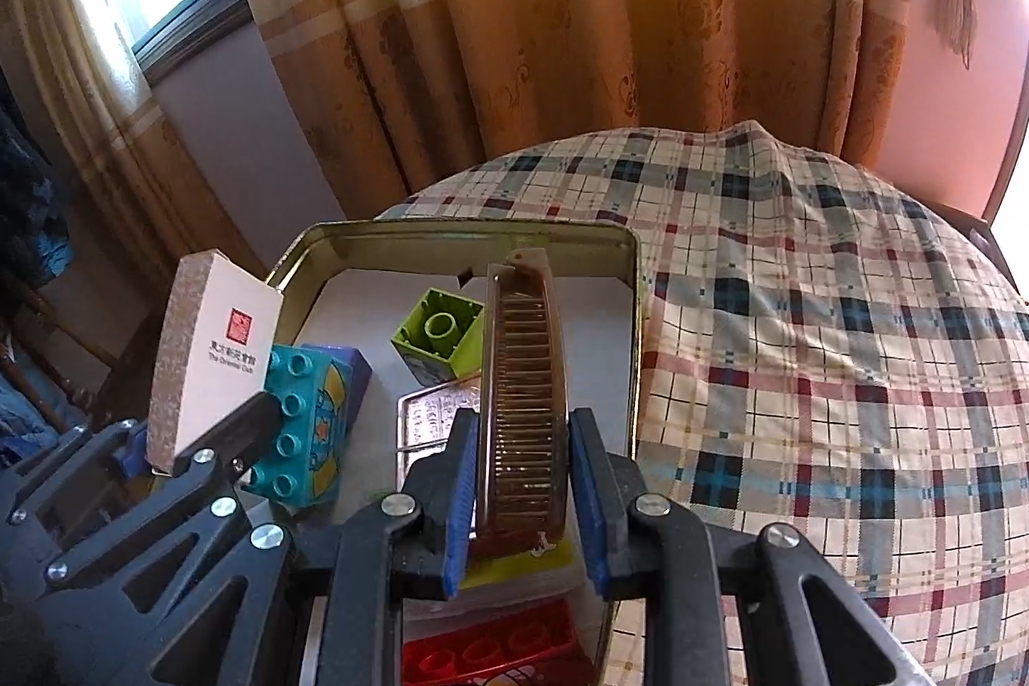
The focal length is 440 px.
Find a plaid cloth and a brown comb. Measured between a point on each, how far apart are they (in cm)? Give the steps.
Plaid cloth: at (844, 372), depth ≈ 17.4 cm
Brown comb: at (521, 462), depth ≈ 11.1 cm
Offset in the image plane ≈ 16.3 cm
Depth offset = 17.4 - 11.1 = 6.3 cm
Distance = sqrt(offset in the image plane^2 + depth offset^2) = sqrt(16.3^2 + 6.3^2) = 17.5 cm
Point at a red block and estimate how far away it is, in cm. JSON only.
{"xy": [524, 657], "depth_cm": 9.5}
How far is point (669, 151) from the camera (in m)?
0.311
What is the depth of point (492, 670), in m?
0.093
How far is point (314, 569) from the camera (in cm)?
6.3
